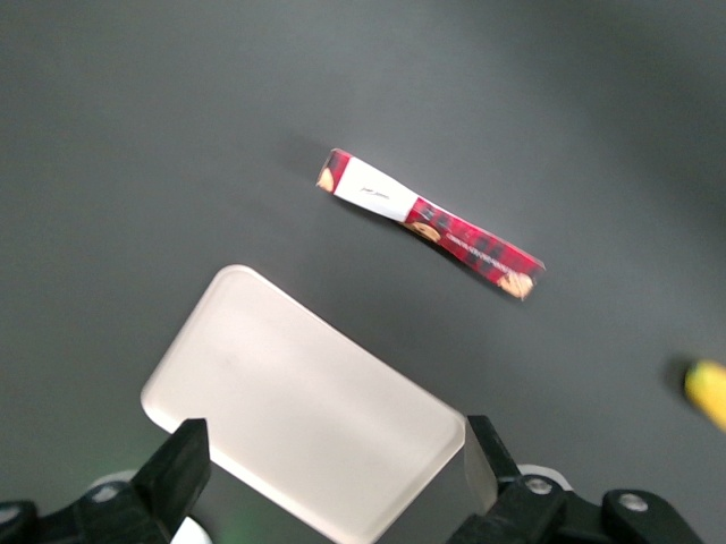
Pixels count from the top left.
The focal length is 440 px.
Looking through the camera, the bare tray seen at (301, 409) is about 58.4 centimetres away.
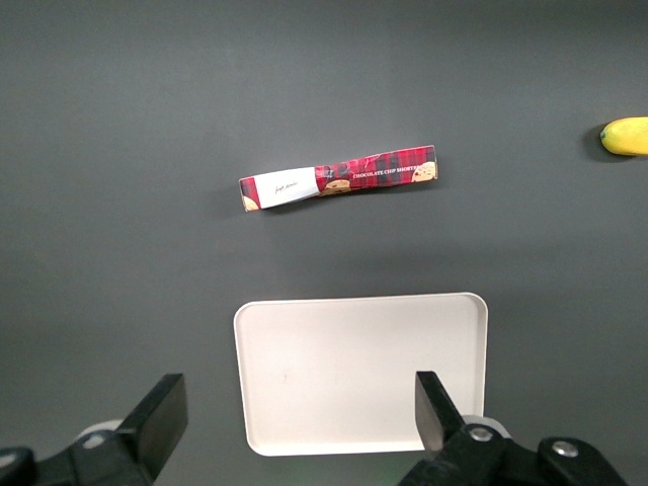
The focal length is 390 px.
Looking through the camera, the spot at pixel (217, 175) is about 54.5 centimetres away.
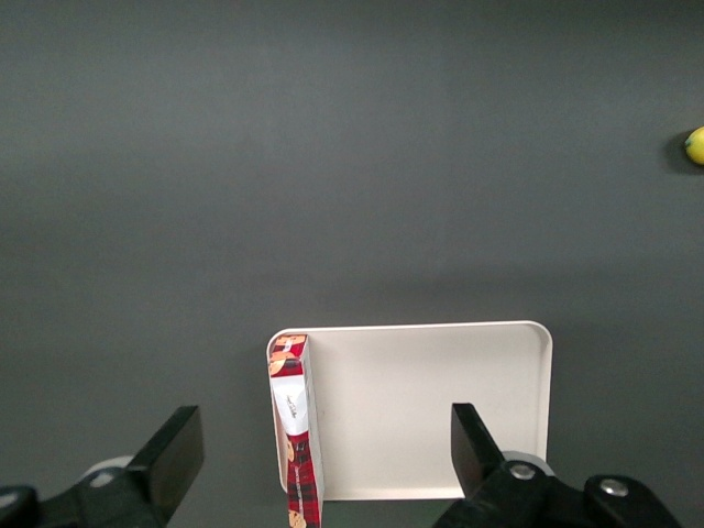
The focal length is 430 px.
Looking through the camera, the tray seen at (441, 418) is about 58.4 centimetres away.
